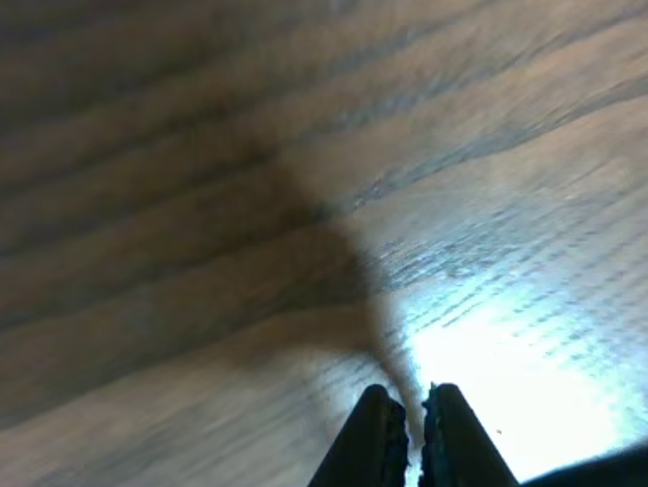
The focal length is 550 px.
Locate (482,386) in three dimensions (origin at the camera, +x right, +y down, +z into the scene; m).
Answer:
(0.035, 0.032, 0.118)

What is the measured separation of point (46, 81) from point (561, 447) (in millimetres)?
129

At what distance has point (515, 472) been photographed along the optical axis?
0.405 ft

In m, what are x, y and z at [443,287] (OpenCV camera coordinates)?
(0.025, 0.009, 0.112)

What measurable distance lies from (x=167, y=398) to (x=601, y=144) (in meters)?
0.102

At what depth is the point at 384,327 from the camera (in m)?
0.114

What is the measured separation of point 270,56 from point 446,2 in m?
0.035

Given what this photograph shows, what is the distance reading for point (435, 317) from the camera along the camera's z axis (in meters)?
0.113

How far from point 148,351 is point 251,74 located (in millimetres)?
56

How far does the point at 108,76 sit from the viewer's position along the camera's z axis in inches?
3.96

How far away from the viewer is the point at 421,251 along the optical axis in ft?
0.361

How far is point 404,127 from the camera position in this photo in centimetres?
10.4

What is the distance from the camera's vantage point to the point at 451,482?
62mm

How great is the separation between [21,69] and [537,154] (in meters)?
0.095

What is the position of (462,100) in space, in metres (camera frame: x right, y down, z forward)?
(0.027, -0.028, 0.103)

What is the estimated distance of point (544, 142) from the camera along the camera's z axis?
10.6cm

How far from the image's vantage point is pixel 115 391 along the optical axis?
0.114 metres
